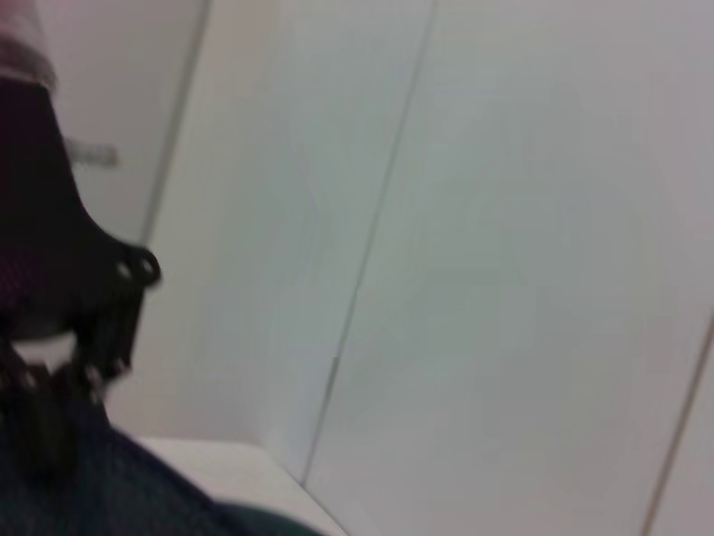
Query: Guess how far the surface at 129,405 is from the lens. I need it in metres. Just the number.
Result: 1.238
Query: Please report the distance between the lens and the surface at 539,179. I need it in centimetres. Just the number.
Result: 55.4
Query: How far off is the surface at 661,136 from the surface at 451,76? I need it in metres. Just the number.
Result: 0.246
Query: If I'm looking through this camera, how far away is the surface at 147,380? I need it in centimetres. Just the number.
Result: 118.9
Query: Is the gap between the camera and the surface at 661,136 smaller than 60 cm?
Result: yes
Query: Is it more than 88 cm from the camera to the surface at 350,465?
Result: no
